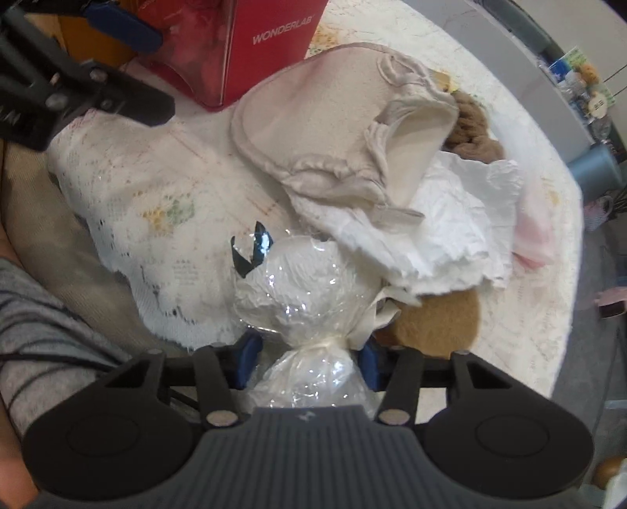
How far is the spot at pixel column 163, row 329 from me, looking through this camera? Measure in centimeters. A rough figure will do. Leave out the unit.
=> 18
Compare the spot at pixel column 538, row 121 with the spot at pixel column 551, row 199: which one is closer to the camera?
=> spot at pixel column 551, row 199
Please identify which of the spot at pixel column 541, row 354 and the spot at pixel column 297, row 164 is nearest the camera.
=> spot at pixel column 297, row 164
How far is the spot at pixel column 297, row 164 located from the spot at pixel column 168, row 219? Measure in centimeters. A rough figure will do. Leave out the unit.
=> 10
